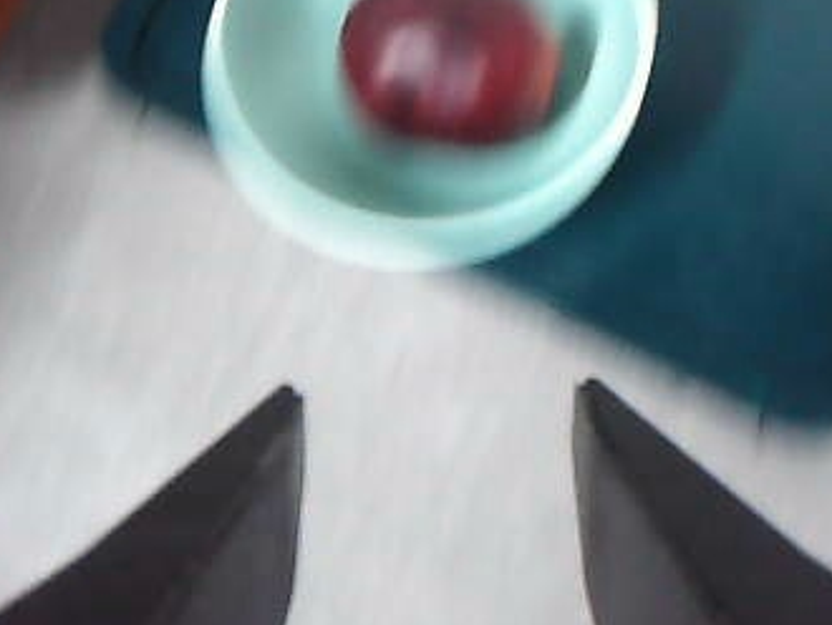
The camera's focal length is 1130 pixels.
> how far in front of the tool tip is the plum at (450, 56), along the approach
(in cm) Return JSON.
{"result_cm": 17.9}
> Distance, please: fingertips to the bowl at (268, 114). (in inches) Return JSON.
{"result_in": 8.2}
